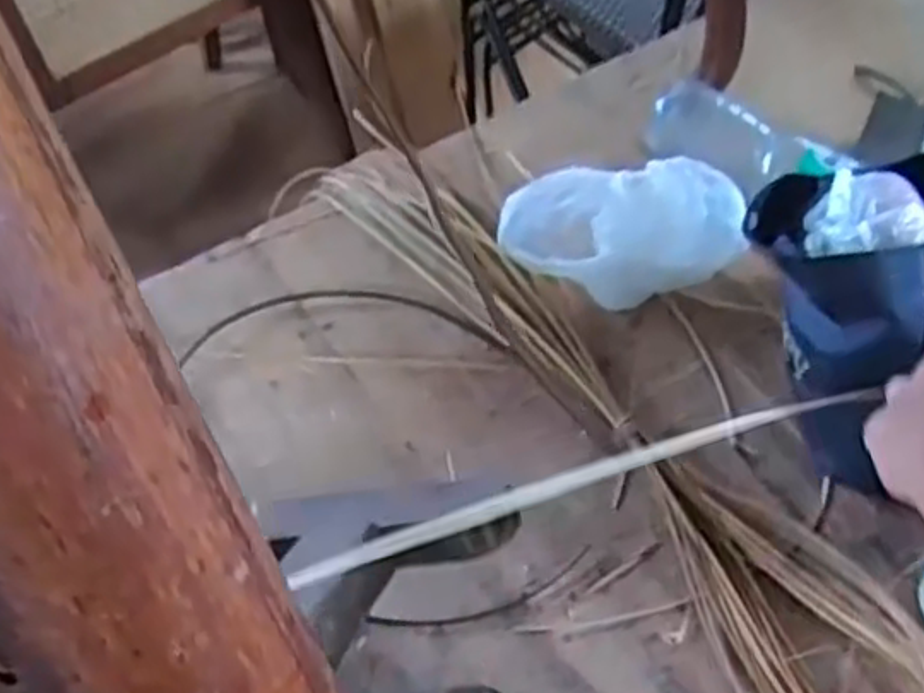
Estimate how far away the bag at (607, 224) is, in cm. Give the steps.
Edges: (497, 244), (744, 221)
Physical size: about 21.5 cm
Size in the image = sqrt((744 - 497)^2 + (244 - 221)^2) = 248 px
Focal length: about 1040 px
Depth = focal length * physical size / size in the image = 1040 * 21.5 / 248 = 90.2 cm
